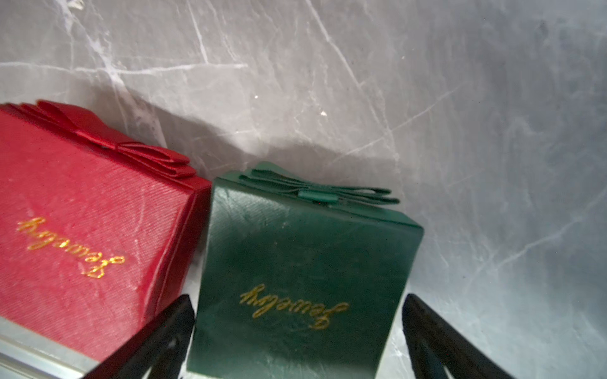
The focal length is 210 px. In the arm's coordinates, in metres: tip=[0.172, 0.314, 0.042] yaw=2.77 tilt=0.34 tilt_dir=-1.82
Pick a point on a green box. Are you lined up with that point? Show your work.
Green box: at (295, 262)
Going straight down, the gripper lands at: (298, 306)
Error right in the image ≈ -0.001 m
Error up in the image ≈ 0.023 m
Image right, in the arm's axes = (cos(yaw), sin(yaw)) = (cos(2.77), sin(2.77)) = (-0.932, 0.363)
Image up, in the arm's axes = (-sin(yaw), cos(yaw)) = (-0.363, -0.932)
Move = error right × image right + error up × image up = -0.001 × (-0.932, 0.363) + 0.023 × (-0.363, -0.932) = (-0.007, -0.022) m
New position = tip + move = (0.172, 0.314) + (-0.007, -0.022) = (0.165, 0.292) m
Distance to move = √((-0.007)² + (-0.022)²) = 0.023 m
Lined up (within 0.02 m)? 0.023 ≥ 0.02, so no
